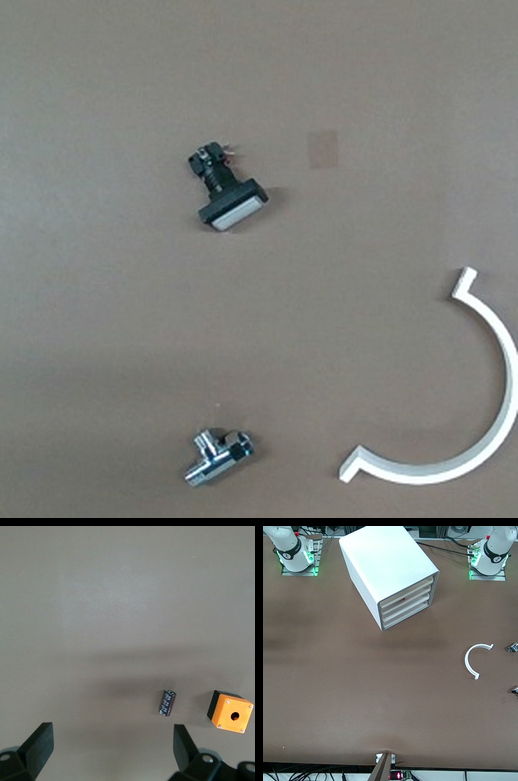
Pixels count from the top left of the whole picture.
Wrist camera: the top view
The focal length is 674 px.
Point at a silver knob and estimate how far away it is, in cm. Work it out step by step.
Position in the image: (219, 454)
Opposite edges: (201, 432), (225, 470)
Span in pixels = √((225 − 201)² + (470 − 432)²) = 45 px
Real span ≈ 3.6 cm
Distance = focal length × real span / span in pixels = 674 × 3.6 / 45 = 53.9 cm
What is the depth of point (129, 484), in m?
0.565
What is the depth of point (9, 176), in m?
0.555
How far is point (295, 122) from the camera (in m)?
0.533
